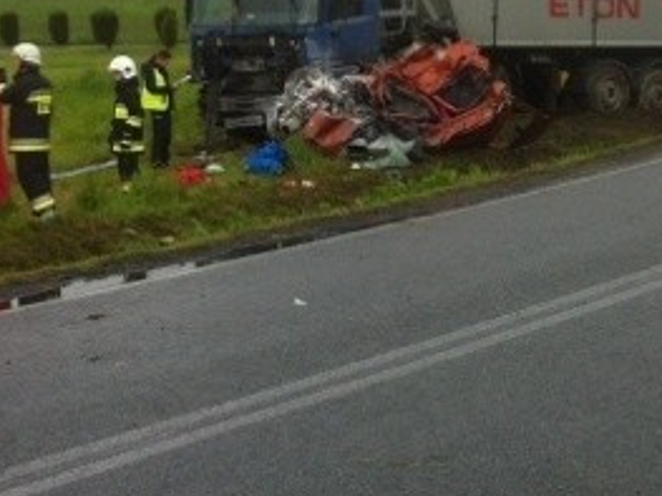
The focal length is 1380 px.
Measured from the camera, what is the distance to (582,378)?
6863mm

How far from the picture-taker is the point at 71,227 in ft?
38.8

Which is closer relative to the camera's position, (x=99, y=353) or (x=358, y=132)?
(x=99, y=353)

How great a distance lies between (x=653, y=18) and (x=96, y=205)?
446 inches

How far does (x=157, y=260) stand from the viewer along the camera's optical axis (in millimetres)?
11018

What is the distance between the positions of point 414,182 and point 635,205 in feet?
9.93

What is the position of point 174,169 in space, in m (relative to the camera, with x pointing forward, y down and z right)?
(16.04, -0.91, -1.81)

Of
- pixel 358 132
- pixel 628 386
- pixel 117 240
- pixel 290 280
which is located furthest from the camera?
pixel 358 132

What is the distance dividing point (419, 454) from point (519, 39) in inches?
566

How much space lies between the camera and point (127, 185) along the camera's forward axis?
14218mm

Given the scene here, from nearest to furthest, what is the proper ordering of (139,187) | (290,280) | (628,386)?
(628,386), (290,280), (139,187)

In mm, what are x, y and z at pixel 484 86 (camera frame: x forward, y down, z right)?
(17584, -2059, 1963)

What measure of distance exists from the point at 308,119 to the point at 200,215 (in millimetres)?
4097

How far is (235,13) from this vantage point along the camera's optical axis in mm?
18130

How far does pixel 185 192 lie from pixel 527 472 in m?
8.49

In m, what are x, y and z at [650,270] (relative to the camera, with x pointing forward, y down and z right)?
(9.60, 0.15, 2.20)

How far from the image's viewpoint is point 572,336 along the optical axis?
776cm

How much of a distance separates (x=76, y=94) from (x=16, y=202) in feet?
49.1

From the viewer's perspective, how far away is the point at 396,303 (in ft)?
29.2

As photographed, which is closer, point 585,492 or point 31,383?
point 585,492

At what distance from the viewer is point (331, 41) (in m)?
17.8

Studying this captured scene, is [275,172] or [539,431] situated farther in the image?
[275,172]

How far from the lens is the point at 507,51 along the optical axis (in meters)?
19.6
